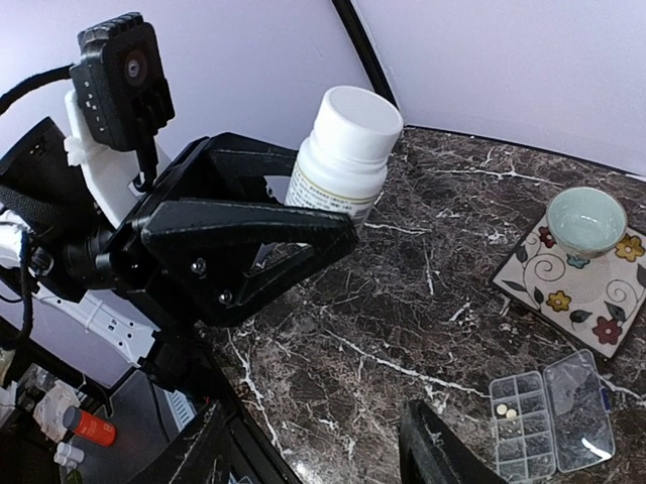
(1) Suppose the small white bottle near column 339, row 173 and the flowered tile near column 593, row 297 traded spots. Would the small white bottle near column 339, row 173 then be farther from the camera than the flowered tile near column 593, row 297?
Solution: yes
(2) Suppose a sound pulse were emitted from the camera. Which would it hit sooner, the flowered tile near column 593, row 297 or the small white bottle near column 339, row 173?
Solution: the small white bottle
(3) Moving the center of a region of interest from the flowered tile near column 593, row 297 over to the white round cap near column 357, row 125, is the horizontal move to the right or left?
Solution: left
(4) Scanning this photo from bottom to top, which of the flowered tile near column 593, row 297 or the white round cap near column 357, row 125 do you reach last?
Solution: the white round cap
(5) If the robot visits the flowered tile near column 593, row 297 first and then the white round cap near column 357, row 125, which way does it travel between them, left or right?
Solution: left
